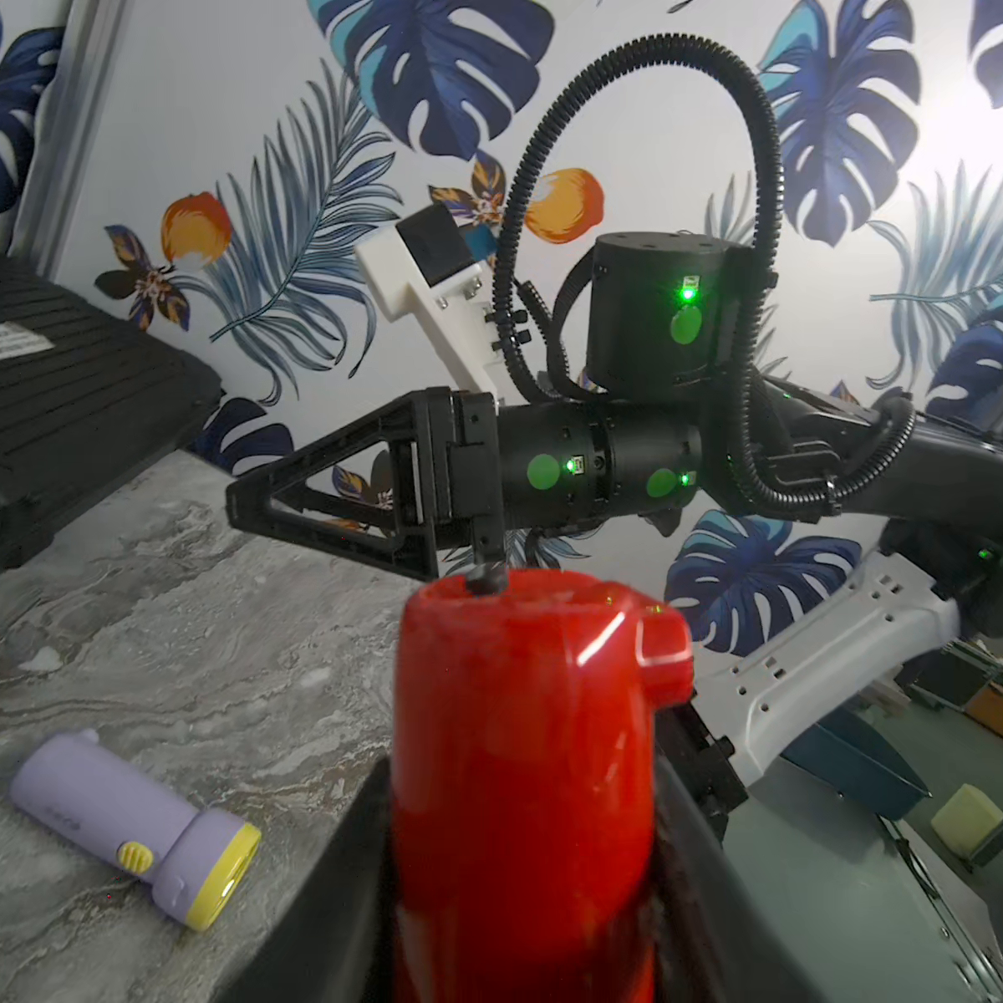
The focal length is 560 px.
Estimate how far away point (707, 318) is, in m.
0.25
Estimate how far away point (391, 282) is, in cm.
25.3
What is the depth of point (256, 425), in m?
0.67
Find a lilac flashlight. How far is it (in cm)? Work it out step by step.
Pixel: (79, 788)
Edge pixels: (26, 761), (237, 886)
Apparent span = sqrt((237 - 26)**2 + (886 - 761)**2) = 245 px
True span ~ 12.3 cm
Distance from the camera = focal length * true span / apparent span = 560 * 12.3 / 245 = 28.1 cm
